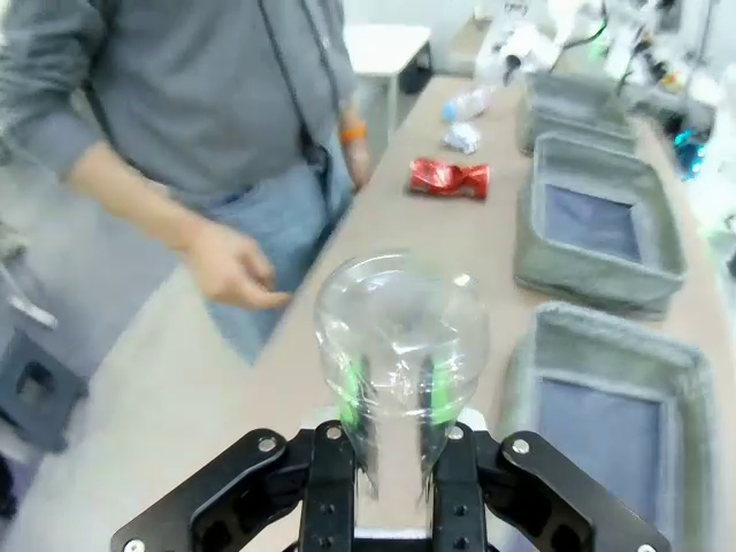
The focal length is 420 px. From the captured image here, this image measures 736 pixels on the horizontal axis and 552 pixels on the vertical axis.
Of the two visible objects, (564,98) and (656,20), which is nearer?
(564,98)

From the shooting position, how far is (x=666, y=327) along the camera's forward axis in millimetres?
448

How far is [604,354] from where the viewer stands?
0.388 meters

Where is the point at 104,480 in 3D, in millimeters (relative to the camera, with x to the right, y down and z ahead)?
(-923, 682, 1112)

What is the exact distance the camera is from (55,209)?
2.268 meters

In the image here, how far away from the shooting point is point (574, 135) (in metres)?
0.658

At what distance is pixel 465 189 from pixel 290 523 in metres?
0.513

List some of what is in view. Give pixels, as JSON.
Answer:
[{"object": "cup", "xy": [403, 328]}]

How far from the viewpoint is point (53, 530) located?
0.948m

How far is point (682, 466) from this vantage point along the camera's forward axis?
30.9cm

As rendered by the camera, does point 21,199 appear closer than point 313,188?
No

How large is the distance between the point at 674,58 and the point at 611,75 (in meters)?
0.891

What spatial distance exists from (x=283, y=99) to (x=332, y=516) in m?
0.496

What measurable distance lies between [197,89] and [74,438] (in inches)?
57.79

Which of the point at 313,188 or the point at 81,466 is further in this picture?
the point at 81,466

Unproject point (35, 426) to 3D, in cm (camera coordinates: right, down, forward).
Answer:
(-120.4, 51.5, 107.4)

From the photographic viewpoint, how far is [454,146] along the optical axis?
2.409 ft

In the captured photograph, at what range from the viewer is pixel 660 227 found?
21.09 inches
